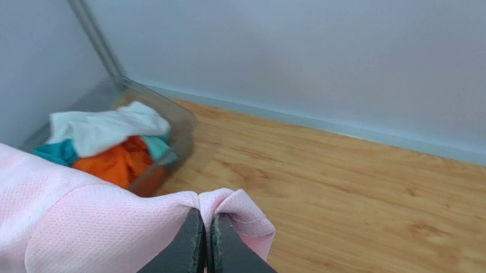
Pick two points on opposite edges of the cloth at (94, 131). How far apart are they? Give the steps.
True size ≈ 23.0 cm
Edges: (49, 138), (167, 121)
Apparent size = √((167 - 49)² + (138 - 121)²) = 119 px
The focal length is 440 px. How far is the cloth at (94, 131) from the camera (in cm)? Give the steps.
Distance from the camera = focal length × true size / apparent size = 440 × 23.0 / 119 = 85.0 cm
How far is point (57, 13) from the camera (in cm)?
92.6
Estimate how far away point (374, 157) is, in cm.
77.9
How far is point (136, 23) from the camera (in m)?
0.92
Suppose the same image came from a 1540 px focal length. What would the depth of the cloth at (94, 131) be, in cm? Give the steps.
Distance from the camera = focal length × true size / apparent size = 1540 × 23.0 / 119 = 297.6 cm
